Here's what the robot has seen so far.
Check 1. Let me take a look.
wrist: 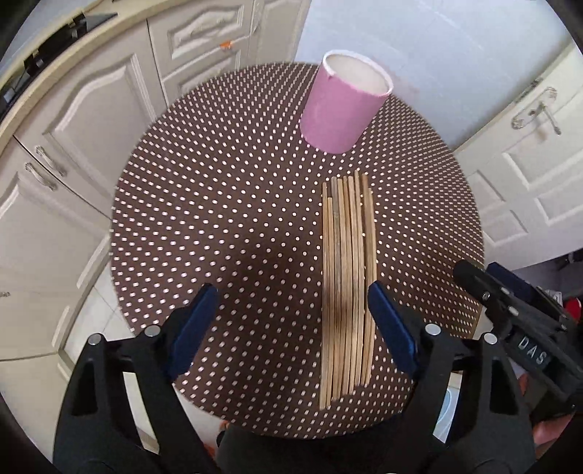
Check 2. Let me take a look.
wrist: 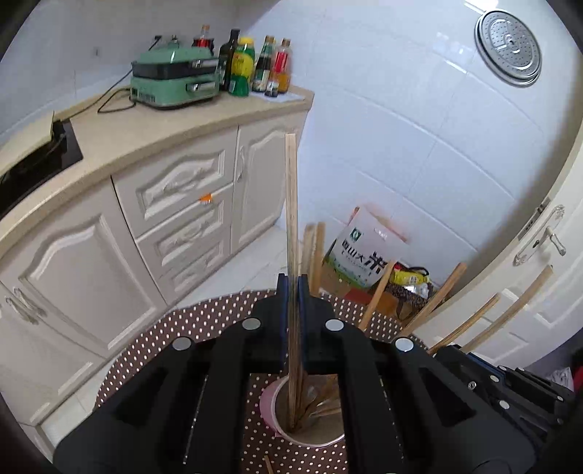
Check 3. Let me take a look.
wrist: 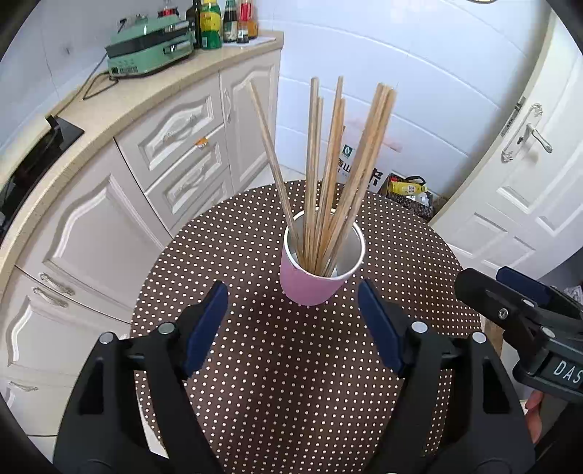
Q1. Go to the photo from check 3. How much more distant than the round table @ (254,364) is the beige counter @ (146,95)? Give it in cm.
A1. 16.8

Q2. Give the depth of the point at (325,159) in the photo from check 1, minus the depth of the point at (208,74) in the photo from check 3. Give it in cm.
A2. -26.7

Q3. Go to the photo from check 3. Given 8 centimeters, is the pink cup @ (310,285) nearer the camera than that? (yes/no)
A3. No

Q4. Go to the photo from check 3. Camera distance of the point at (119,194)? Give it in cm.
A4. 45.7

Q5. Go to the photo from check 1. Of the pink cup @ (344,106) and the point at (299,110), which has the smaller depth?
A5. pink cup @ (344,106)

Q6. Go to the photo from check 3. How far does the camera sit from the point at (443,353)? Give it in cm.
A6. 6.1

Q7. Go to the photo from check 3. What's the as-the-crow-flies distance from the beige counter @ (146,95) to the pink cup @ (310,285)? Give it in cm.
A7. 57.2

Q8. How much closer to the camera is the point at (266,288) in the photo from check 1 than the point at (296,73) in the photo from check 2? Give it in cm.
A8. 59.6

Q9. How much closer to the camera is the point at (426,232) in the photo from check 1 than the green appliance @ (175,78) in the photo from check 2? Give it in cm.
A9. 19.2

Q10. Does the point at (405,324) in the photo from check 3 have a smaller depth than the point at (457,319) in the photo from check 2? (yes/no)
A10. Yes

